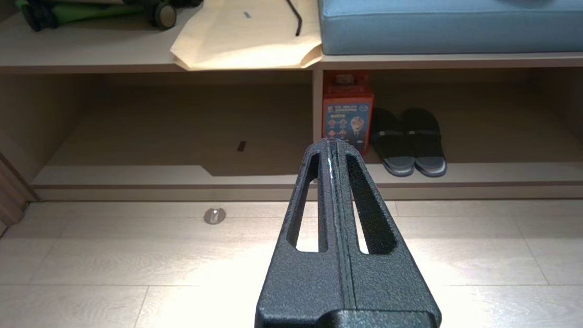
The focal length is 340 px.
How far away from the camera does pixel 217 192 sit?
933 millimetres

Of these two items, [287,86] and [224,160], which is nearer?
[224,160]

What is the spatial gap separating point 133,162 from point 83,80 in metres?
0.415

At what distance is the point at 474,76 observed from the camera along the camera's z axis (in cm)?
120.6

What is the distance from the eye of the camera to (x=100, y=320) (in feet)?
2.440

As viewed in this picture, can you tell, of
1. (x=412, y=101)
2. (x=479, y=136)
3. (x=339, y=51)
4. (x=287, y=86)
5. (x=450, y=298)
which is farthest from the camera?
(x=287, y=86)

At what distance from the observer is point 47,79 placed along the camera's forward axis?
100.6 centimetres

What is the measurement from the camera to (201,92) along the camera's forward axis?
48.72 inches

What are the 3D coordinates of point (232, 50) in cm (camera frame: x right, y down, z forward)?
(-11.7, -22.6, 67.3)

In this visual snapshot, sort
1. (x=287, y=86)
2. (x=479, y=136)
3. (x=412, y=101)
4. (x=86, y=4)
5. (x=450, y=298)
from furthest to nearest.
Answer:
(x=287, y=86)
(x=412, y=101)
(x=479, y=136)
(x=86, y=4)
(x=450, y=298)

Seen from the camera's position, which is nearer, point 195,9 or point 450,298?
point 450,298

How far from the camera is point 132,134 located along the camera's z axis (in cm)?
107.8

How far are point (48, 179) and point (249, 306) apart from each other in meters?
0.677

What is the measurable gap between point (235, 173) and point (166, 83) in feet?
1.832

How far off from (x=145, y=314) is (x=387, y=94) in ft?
3.202

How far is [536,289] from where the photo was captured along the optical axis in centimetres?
74.6

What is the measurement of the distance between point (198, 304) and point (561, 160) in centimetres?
103.8

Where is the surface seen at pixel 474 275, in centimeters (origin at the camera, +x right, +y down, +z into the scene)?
(43.1, 26.3, 77.8)

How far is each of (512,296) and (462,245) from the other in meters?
0.150

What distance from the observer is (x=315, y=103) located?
72.2 cm

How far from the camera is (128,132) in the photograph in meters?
1.087

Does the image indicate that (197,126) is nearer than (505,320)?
No

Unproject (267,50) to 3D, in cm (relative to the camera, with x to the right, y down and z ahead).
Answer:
(-4.6, -22.2, 66.0)
